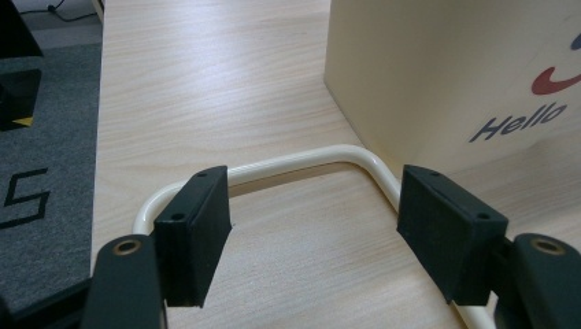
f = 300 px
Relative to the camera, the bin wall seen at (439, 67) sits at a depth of 5.6 inches.
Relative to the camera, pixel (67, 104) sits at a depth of 45.0 inches.
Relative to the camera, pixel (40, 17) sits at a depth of 61.0 inches.
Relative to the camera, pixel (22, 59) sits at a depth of 51.4 inches.
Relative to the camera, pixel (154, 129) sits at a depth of 8.9 inches.
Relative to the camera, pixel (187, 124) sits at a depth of 9.1 inches.
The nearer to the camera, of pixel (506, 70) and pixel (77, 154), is pixel (506, 70).
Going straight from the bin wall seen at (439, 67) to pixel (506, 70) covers 1.1 inches.
